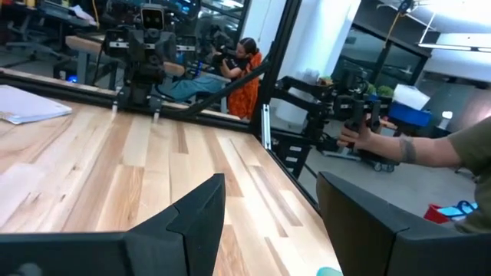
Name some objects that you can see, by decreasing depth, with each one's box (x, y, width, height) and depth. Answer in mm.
1. blue bin: [389, 101, 43, 26]; 3245 mm
2. white paper stack: [0, 85, 72, 39]; 502 mm

